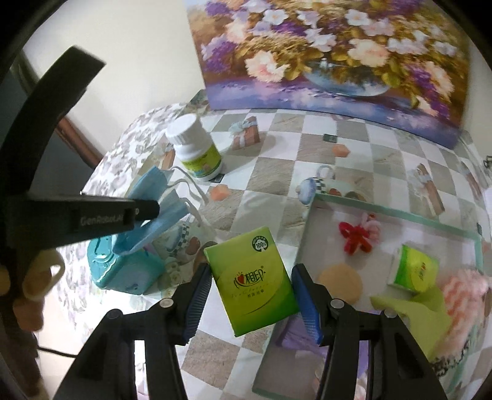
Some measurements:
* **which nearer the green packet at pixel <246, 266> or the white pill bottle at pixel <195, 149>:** the green packet
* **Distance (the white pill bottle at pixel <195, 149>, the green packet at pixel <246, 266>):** 19.0 centimeters
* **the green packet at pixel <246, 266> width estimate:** 4.4 centimeters
